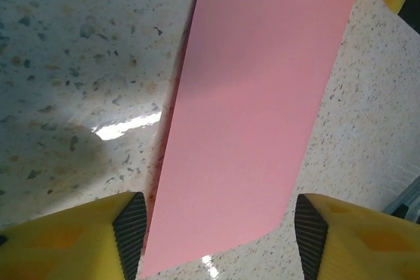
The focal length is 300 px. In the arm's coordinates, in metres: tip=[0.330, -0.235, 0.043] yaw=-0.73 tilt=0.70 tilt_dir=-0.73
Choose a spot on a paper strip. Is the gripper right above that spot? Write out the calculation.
Paper strip: at (261, 85)
Going straight down, the gripper lands at: (167, 158)
Error right in the image: about 0.051 m
Error up in the image: about 0.017 m
Image right, in the arm's axes = (cos(yaw), sin(yaw)) = (cos(-0.73), sin(-0.73)) = (0.745, -0.667)
Image up, in the arm's axes = (-sin(yaw), cos(yaw)) = (0.667, 0.745)
Move = error right * image right + error up * image up = 0.051 * (0.745, -0.667) + 0.017 * (0.667, 0.745) = (0.049, -0.021) m
Goal = tip + move = (0.330, -0.235) + (0.049, -0.021) = (0.379, -0.256) m
Distance to move = sqrt(0.049^2 + (-0.021)^2) = 0.053 m
Lined up (within 0.02 m)? 0.053 >= 0.02, so no
